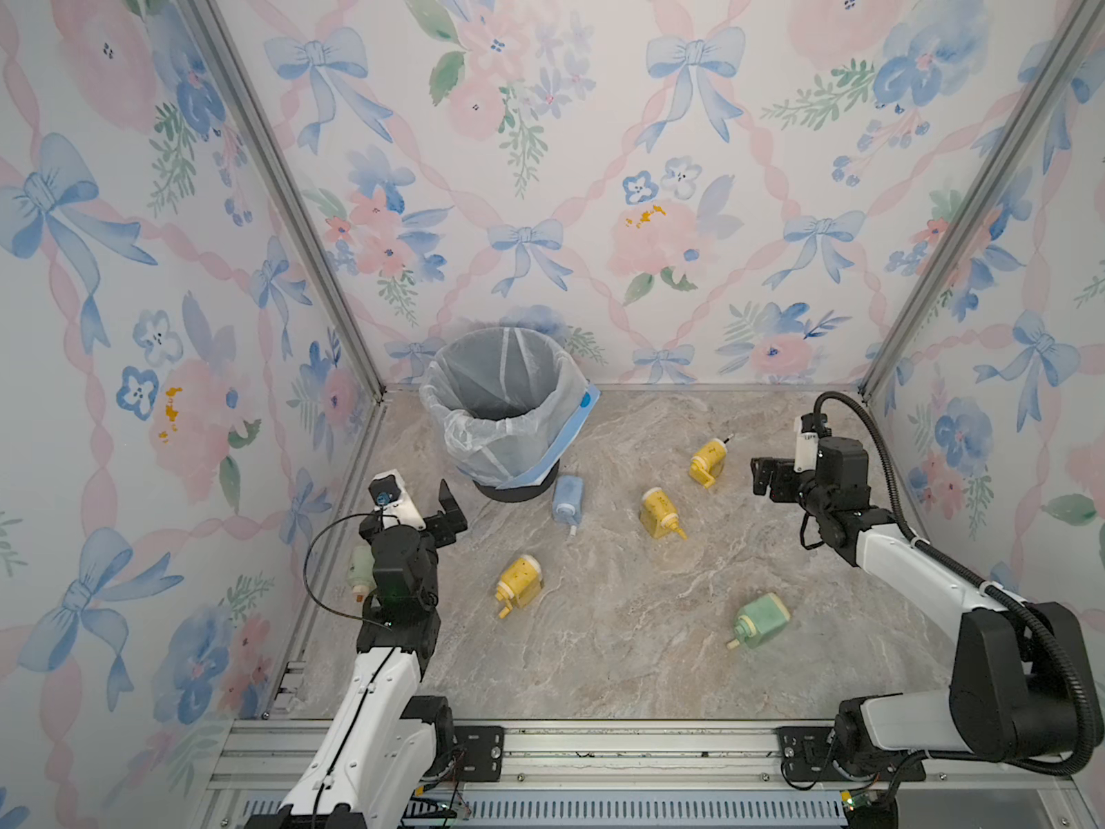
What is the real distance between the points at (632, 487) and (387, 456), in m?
0.528
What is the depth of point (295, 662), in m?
0.859
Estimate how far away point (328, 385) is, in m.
1.067
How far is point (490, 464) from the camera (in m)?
0.878
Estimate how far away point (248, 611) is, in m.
0.811
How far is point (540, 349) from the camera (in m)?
0.940
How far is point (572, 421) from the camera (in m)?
0.903
